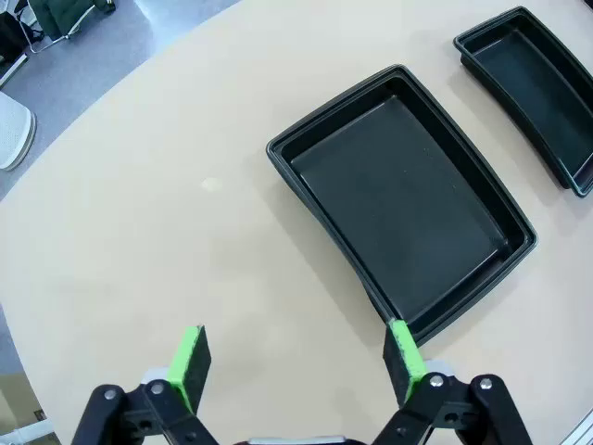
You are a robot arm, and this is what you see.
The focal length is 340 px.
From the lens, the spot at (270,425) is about 0.24 m away.
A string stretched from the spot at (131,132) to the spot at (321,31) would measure 0.22 m.
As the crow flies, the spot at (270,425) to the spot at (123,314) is 0.16 m.
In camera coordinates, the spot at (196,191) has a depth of 0.29 m.
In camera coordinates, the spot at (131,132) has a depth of 0.31 m.
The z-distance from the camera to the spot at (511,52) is 0.28 m.
